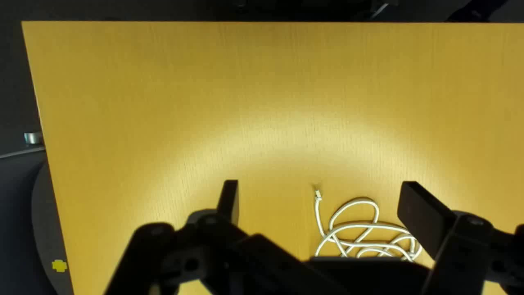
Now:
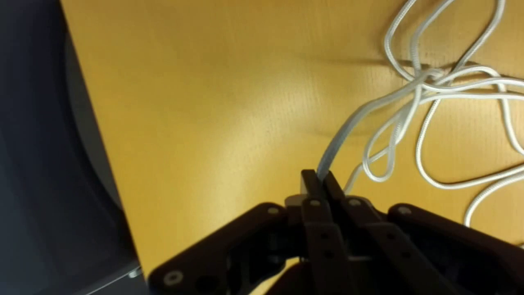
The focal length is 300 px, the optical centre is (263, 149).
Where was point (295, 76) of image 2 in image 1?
hidden
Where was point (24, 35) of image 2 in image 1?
[9, 188]
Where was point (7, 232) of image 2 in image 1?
out of view
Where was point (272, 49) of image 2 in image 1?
hidden
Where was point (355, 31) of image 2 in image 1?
[268, 217]
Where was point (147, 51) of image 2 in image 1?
[120, 212]
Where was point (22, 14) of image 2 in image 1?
[13, 179]
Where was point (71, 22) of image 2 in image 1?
[57, 187]
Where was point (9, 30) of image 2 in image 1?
[0, 191]
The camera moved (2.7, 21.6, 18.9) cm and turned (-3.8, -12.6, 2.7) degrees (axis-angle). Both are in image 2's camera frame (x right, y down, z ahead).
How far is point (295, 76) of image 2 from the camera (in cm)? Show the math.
In image 1: hidden, so can't triangulate
Depth by eye: about 37.0 cm
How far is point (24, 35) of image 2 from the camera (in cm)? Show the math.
In image 1: (9, 188)
Lens distortion: small
Corrected for the turn = (9, 188) rotated by (3.8, 12.6, -2.7) degrees = (108, 173)
Parallax in y = 173 - 35 = 138 px
Pixels from centre = 173 - 149 = 24 px
Depth = (focal length * move down - pixels from centre * move ahead) / parallax = (300 * 21.6 - 24 * 18.9) / 138 = (6480 - 453.6) / 138 = 6026.4 / 138 = 43.7 cm
